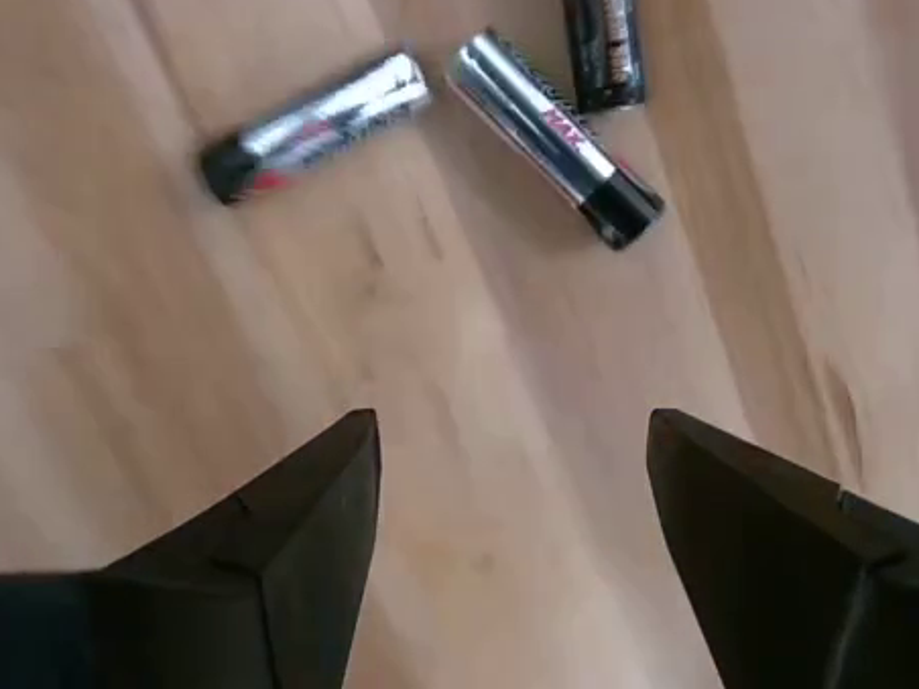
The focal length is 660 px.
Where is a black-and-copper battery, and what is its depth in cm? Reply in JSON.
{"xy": [600, 21], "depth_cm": 11.9}
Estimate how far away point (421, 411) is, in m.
0.154
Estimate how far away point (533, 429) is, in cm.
15.3
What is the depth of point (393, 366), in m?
0.152
